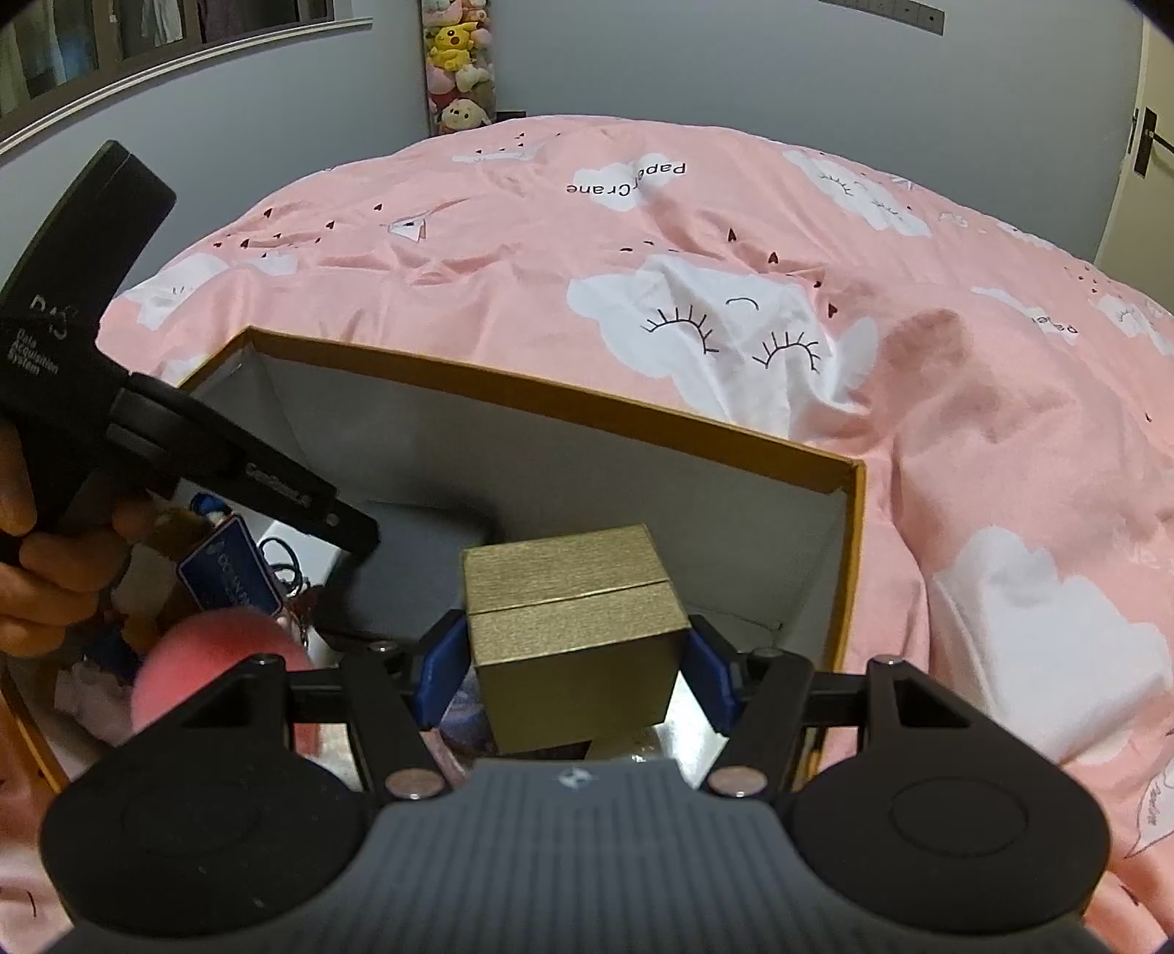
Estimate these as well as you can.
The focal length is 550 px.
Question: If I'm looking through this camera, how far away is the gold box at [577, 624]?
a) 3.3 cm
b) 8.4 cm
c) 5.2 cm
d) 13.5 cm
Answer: d) 13.5 cm

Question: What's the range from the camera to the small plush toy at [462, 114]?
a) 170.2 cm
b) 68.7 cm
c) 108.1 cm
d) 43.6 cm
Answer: a) 170.2 cm

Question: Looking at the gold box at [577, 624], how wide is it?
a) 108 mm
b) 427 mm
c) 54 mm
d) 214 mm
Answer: c) 54 mm

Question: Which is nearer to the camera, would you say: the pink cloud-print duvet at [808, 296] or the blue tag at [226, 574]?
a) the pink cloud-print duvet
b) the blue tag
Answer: b) the blue tag

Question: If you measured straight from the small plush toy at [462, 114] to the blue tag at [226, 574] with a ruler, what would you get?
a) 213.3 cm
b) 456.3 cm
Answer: a) 213.3 cm

